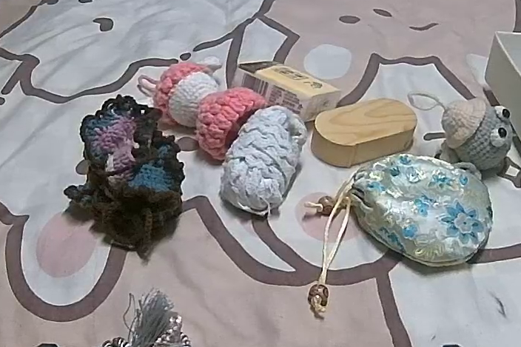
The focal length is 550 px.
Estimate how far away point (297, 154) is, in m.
0.383
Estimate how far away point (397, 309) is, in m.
0.316
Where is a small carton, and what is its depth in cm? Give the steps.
Pixel: (286, 86)
Edges: (239, 65), (328, 108)
Apparent size = sqrt((328 - 239)^2 + (108 - 65)^2) = 99 px
Actual size: about 8.1 cm
Depth = focal length * actual size / apparent size = 550 * 8.1 / 99 = 45.0 cm
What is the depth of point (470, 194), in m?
0.349
